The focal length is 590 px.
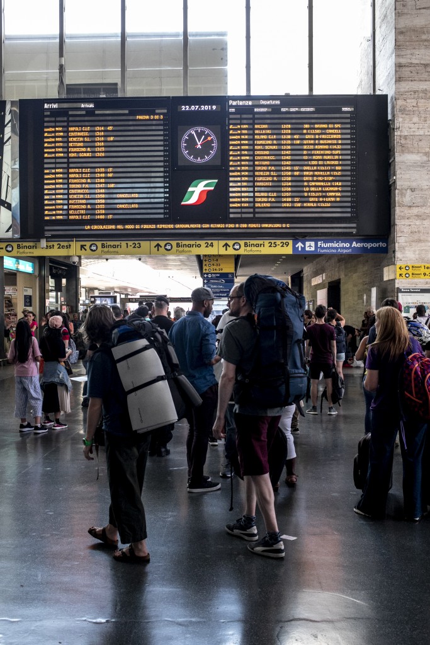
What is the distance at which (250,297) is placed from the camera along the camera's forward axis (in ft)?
12.7

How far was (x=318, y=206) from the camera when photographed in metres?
12.5

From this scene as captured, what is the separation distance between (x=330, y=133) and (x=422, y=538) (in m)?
10.1

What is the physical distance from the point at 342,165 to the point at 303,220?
1.41 m

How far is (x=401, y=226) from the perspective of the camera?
1239 centimetres

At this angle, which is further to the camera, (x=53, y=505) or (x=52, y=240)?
(x=52, y=240)

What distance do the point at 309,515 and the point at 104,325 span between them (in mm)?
2247

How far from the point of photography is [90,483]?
5539mm

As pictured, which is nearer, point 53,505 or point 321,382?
point 53,505

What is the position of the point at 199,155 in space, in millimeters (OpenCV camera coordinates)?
(-335, -3540, 12602)

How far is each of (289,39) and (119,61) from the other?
440 centimetres

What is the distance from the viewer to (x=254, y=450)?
380 cm

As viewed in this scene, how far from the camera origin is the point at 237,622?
296 centimetres

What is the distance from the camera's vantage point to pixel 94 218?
499 inches

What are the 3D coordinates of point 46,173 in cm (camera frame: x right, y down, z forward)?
(-361, -320, 1274)

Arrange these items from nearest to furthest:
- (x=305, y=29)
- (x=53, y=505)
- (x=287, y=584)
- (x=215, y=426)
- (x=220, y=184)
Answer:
(x=287, y=584)
(x=215, y=426)
(x=53, y=505)
(x=220, y=184)
(x=305, y=29)

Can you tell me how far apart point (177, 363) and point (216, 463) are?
2.71 metres

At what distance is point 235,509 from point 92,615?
6.30ft

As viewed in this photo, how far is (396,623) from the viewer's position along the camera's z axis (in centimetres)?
297

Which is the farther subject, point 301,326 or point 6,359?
point 6,359

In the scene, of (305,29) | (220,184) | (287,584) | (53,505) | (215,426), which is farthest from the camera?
(305,29)

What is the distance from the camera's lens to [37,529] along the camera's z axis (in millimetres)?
4352

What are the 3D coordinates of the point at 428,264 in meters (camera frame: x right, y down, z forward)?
(4.50, -1.23, 12.51)
